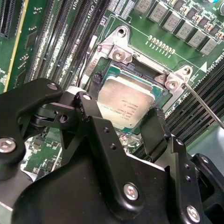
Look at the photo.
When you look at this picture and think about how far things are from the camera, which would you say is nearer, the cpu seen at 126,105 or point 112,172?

Point 112,172, it seems.

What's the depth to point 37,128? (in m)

That's 0.100 m.

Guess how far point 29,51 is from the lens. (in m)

Estimated at 0.119 m.

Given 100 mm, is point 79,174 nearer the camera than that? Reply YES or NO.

YES

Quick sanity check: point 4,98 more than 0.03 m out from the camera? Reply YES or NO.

YES

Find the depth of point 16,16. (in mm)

That's 114 mm.

